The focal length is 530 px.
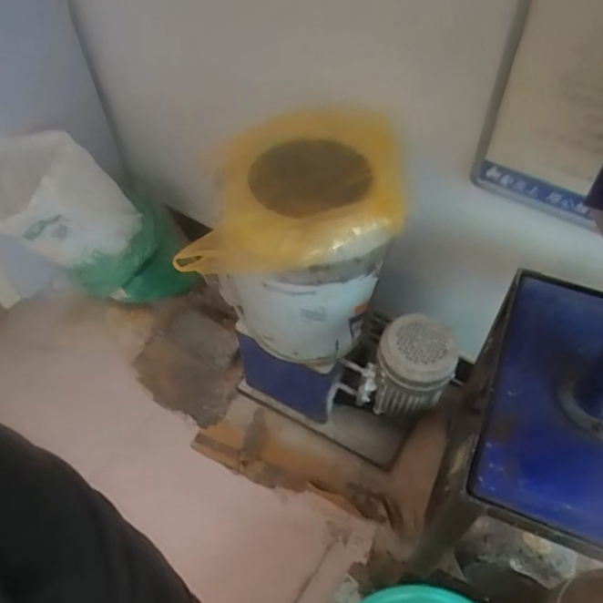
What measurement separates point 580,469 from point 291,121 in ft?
2.39

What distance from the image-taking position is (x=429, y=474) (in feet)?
4.47

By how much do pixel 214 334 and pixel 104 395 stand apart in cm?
38.9

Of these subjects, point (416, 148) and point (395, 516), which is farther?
point (395, 516)

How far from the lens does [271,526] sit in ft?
4.63

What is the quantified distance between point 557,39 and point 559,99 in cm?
10.8

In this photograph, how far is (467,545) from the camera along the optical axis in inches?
42.49

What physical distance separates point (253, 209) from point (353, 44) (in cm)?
33.9

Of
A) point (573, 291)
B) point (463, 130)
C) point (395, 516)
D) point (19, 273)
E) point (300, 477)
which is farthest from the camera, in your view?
point (19, 273)

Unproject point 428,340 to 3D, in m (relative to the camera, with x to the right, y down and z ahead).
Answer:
(0.281, 0.086, 1.175)

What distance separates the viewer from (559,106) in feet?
2.63

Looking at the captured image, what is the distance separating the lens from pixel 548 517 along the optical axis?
69.0cm

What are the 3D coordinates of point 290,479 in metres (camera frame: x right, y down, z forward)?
(-0.032, 0.496, 1.482)

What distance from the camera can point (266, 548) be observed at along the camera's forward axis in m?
1.38

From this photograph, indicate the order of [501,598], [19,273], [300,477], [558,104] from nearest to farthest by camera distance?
[558,104] → [501,598] → [300,477] → [19,273]

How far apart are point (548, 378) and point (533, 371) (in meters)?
0.02

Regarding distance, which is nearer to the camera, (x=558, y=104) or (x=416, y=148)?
(x=558, y=104)

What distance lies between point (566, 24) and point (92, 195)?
3.496ft

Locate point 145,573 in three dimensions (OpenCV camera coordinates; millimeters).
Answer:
(-81, 140, 275)

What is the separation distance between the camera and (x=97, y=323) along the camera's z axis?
180.0 cm

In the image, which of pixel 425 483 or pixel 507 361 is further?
pixel 425 483

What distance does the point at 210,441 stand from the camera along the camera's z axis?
155.0cm

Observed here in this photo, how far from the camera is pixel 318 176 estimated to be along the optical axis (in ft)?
3.31
